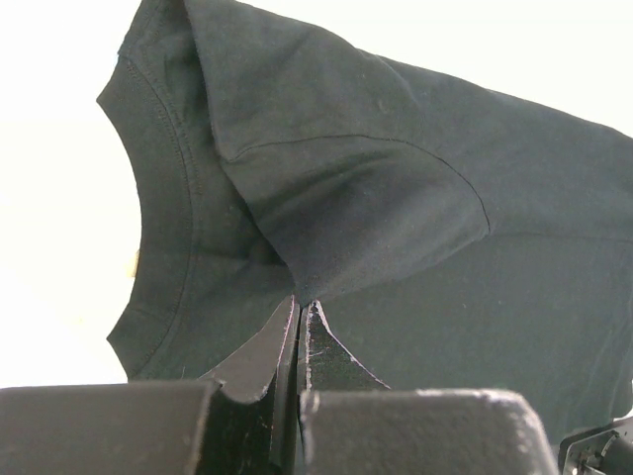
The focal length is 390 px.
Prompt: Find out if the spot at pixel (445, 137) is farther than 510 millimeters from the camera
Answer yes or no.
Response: No.

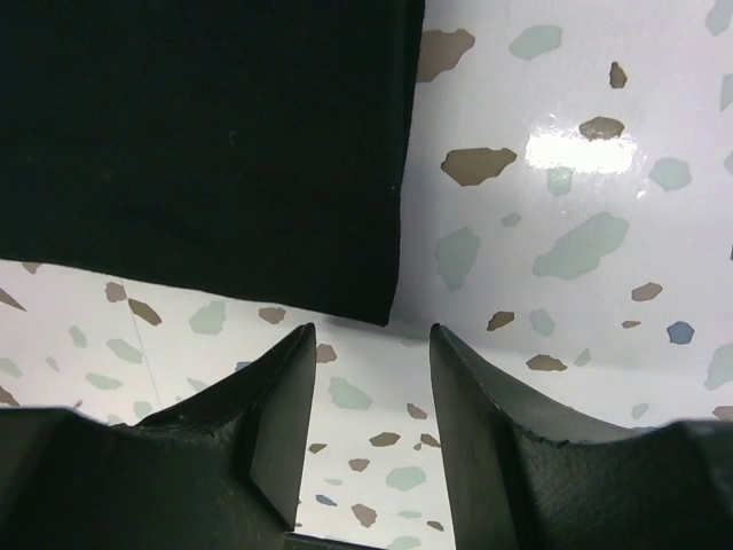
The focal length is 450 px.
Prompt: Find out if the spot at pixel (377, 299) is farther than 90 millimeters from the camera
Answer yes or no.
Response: Yes.

